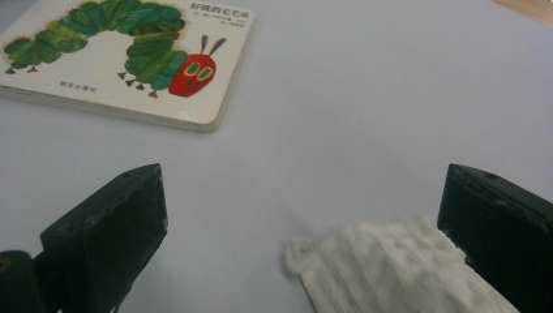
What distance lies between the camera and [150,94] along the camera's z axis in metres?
0.192

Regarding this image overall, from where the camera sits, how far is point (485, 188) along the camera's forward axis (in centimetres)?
7.3

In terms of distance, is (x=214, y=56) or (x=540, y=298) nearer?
(x=540, y=298)

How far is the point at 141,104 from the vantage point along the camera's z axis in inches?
7.37

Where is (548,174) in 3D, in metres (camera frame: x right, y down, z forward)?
(0.179, 0.012, 0.185)

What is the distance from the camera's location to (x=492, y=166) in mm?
186

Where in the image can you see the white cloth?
(398, 270)

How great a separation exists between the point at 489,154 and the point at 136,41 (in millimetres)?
268

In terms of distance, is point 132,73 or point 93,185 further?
point 132,73

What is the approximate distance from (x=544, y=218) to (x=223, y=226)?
134mm

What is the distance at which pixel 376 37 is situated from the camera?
0.249 m

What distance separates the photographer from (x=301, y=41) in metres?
0.243

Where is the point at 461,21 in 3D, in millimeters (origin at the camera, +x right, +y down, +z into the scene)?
(175, -128, 266)

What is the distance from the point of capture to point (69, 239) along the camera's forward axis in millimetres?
56

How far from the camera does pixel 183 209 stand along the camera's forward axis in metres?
0.164

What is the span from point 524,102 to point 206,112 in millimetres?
240

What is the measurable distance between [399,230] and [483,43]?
0.204 meters

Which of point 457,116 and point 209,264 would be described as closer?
point 209,264
